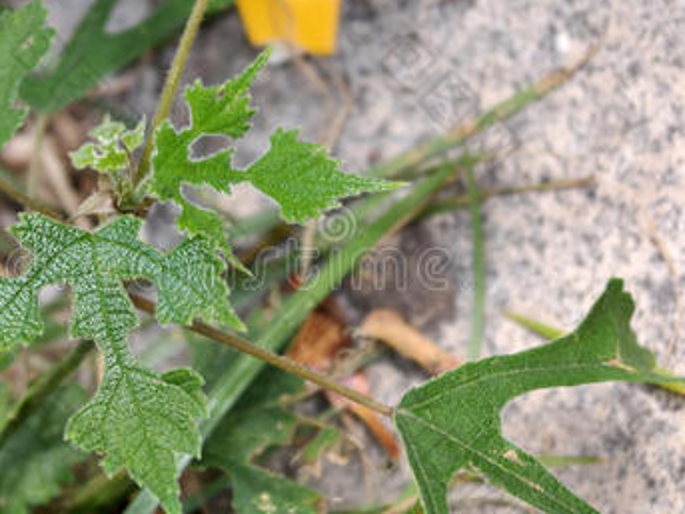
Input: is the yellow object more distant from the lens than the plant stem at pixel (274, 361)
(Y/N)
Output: Y
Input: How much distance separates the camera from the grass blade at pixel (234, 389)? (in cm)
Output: ~35.0 cm
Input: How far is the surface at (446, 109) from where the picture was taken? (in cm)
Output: ~38.8 cm
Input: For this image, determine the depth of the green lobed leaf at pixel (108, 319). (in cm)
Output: ~29.6 cm
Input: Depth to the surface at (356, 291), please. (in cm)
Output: ~38.8 cm
